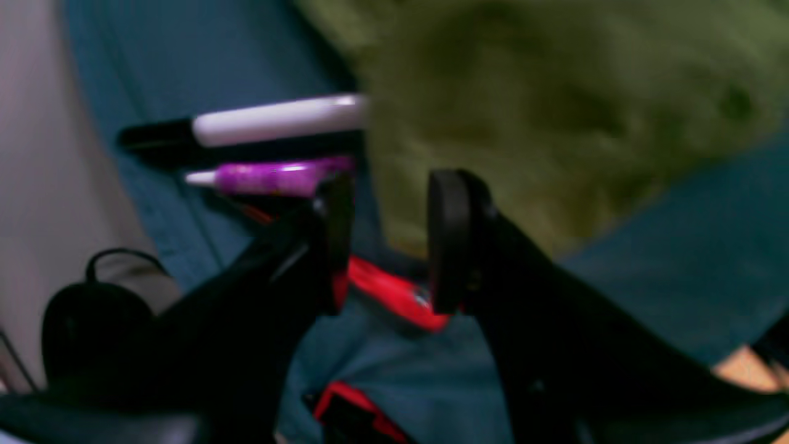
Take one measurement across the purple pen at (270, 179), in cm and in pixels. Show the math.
True size ~ 1.7 cm
Endpoints: (269, 162), (271, 195)
Size in the image = sqrt((271 - 269)**2 + (195 - 162)**2) = 33 px
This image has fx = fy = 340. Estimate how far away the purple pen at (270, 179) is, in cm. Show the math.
Depth = focal length * true size / size in the image = 340 * 1.7 / 33 = 17.5 cm
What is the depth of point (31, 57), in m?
0.182
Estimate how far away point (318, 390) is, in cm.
20.0
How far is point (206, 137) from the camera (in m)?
0.168
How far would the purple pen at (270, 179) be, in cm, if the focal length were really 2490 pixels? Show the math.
Depth = focal length * true size / size in the image = 2490 * 1.7 / 33 = 128.3 cm
